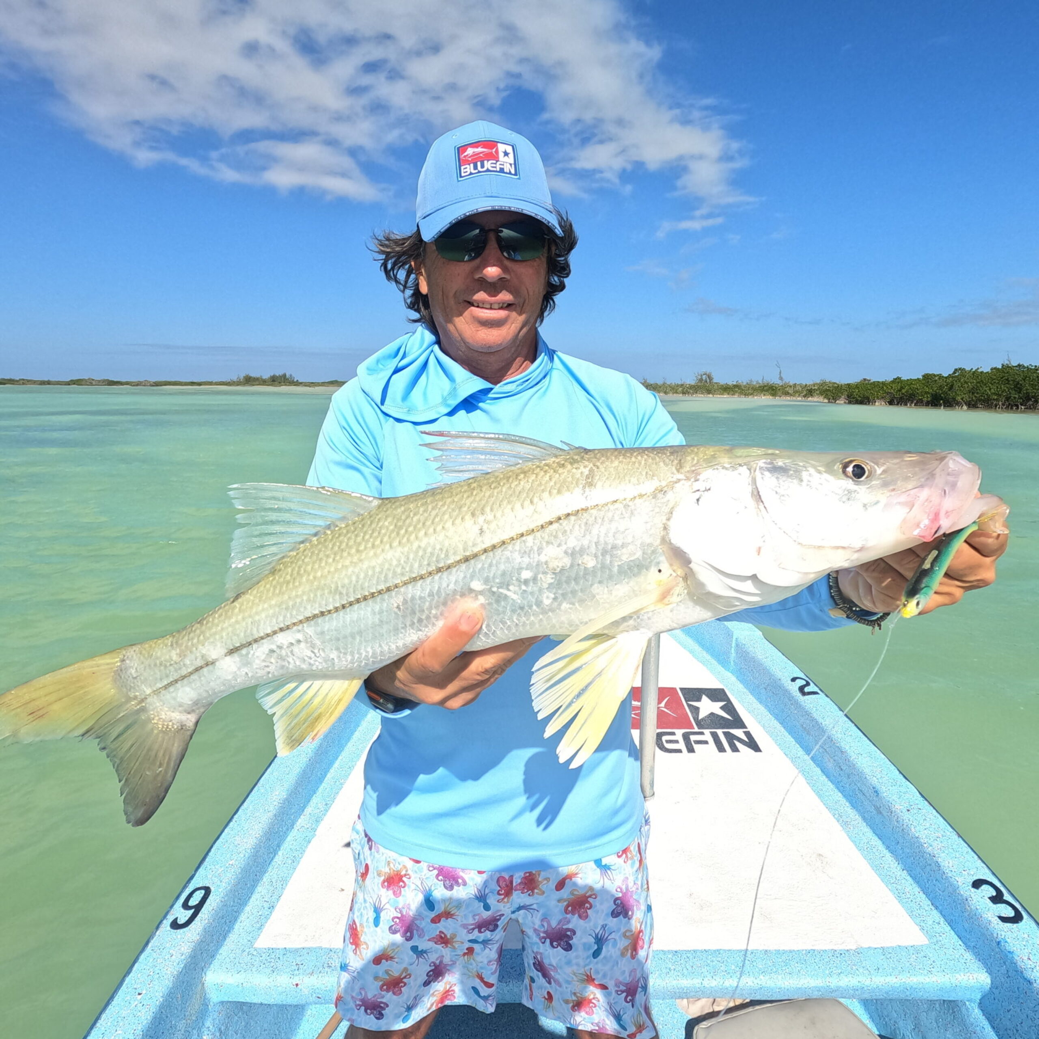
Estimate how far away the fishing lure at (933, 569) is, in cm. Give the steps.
Opposite edges: (970, 523), (907, 618)
Actual span: about 9.8 cm
Span in the image = sqrt((970 - 907)^2 + (618 - 523)^2) = 114 px
Focal length: about 800 px
Depth = focal length * actual span / span in the image = 800 * 9.8 / 114 = 68.8 cm
